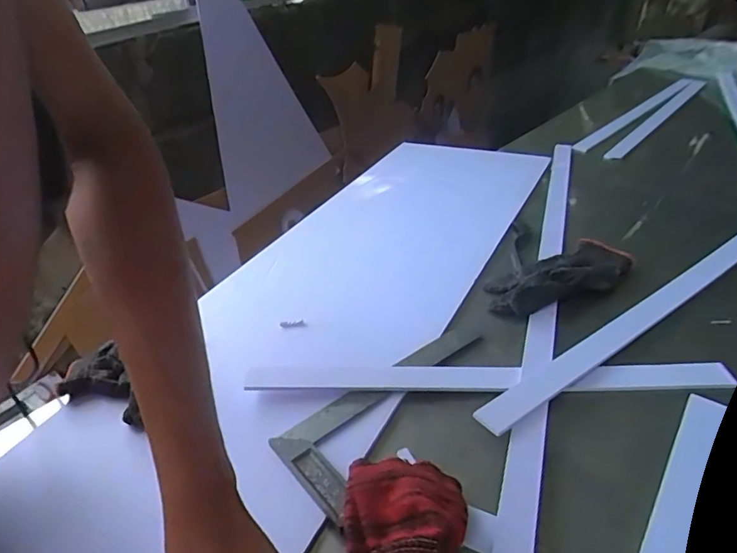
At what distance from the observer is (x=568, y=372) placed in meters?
0.476

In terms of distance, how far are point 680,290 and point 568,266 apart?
0.115 m

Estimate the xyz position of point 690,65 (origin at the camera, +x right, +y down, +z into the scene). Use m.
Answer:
(0.768, -0.508, 1.287)

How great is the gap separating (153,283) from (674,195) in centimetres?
73.7

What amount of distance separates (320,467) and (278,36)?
4.023 ft

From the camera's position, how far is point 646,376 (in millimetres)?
484

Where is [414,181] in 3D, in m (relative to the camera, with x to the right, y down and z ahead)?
(0.079, -0.166, 0.890)

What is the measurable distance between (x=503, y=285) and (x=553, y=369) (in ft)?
0.468

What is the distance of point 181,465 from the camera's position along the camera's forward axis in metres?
0.284

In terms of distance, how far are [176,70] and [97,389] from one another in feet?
2.826

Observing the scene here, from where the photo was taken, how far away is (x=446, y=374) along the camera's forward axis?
1.586 feet

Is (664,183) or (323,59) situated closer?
(664,183)

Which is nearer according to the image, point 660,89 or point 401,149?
point 401,149

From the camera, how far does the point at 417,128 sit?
1.409 m

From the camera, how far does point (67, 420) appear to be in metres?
0.447

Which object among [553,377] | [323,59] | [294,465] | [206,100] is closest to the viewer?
[294,465]

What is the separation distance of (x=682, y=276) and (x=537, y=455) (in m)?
0.309

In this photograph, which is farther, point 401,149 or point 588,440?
point 401,149

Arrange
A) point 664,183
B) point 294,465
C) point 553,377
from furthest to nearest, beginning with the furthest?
point 664,183
point 553,377
point 294,465

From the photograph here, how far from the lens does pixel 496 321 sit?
55.3 cm

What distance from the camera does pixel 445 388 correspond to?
474 mm

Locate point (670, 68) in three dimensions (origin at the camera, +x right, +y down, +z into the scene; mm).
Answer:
(735, -510, 1308)

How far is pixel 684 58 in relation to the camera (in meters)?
1.304
